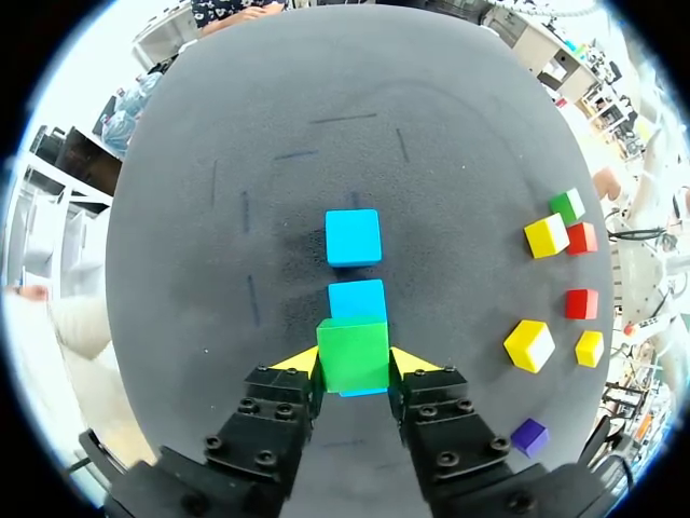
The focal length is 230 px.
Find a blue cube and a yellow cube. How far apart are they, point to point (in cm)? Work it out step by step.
Blue cube: pixel (353, 234), depth ≈ 12.6 cm
Yellow cube: pixel (530, 345), depth ≈ 12.3 cm
Difference in the image plane ≈ 15.3 cm
Depth difference = 12.6 − 12.3 = 0.3 cm
Straight-line distance = √(difference in the image plane² + depth difference²) = √(15.3² + 0.3²) = 15.3 cm
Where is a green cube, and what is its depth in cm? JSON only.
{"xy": [353, 344], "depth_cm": 9.3}
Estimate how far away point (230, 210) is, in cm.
15.5
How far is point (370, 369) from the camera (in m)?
0.091
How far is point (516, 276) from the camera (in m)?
0.159
